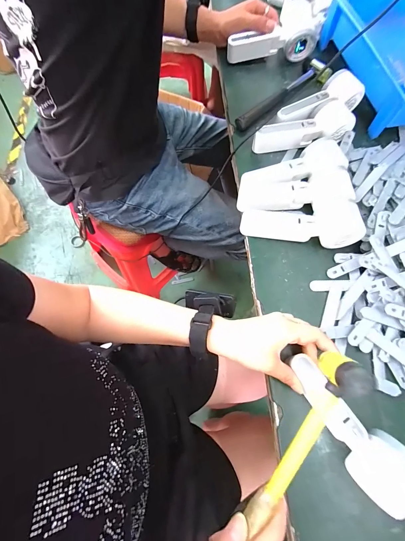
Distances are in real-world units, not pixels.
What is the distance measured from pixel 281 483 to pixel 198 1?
0.780 metres

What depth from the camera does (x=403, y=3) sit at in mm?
539

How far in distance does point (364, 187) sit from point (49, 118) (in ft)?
1.753

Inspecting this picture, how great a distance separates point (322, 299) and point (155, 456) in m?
0.357

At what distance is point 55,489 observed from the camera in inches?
6.82

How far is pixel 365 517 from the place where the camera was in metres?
0.280

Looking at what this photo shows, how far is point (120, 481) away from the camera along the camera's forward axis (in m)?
0.211

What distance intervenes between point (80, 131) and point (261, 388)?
1.875 ft

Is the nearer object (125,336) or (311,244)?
(125,336)

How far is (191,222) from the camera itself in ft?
1.974

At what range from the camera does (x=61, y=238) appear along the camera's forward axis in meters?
1.201

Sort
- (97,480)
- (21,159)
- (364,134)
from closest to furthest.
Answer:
(97,480)
(364,134)
(21,159)

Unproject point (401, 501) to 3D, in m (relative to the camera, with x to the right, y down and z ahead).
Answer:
(0.194, 0.225, 0.253)

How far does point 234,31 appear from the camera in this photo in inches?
20.24

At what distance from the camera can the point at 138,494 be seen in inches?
11.05

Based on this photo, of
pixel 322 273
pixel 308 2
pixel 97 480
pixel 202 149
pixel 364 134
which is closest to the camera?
pixel 97 480

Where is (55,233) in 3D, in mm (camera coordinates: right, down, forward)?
(-693, -176, 1216)

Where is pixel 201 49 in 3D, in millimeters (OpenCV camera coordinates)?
(-3, -859, 1006)

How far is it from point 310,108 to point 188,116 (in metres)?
0.426

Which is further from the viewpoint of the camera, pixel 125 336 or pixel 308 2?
pixel 308 2

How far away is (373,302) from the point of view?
34.7cm

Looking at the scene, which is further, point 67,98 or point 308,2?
point 308,2

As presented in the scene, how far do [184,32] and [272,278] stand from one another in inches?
21.86
